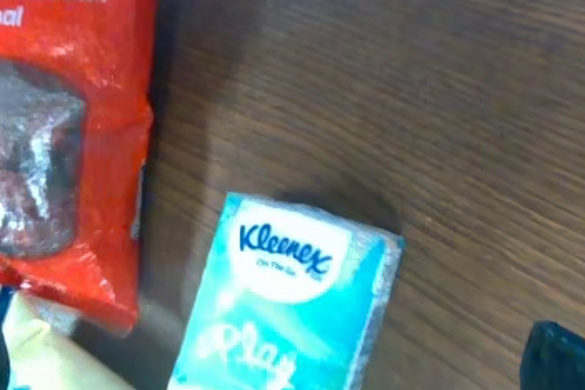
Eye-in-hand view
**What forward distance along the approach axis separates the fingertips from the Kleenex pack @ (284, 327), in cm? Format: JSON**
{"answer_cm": 4.6}

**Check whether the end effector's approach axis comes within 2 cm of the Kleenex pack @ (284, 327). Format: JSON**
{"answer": false}

